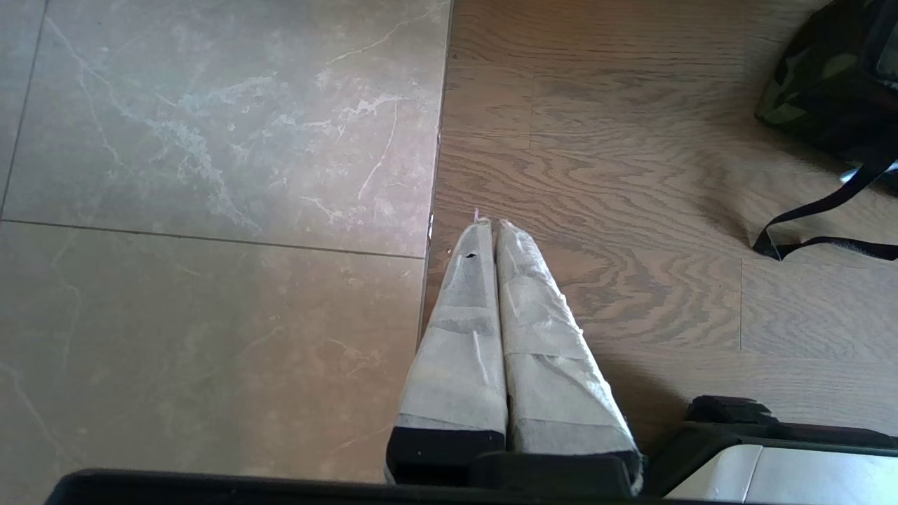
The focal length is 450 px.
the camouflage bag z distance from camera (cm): 54.0
